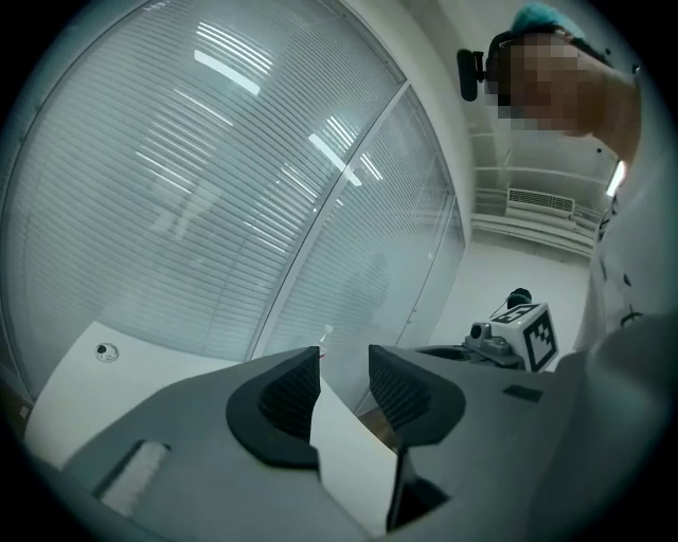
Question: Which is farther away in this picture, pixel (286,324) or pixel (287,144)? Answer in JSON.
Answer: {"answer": "pixel (286,324)"}

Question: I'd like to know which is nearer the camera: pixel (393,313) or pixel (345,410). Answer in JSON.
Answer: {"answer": "pixel (345,410)"}

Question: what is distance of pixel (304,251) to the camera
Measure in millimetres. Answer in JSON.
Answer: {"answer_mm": 515}

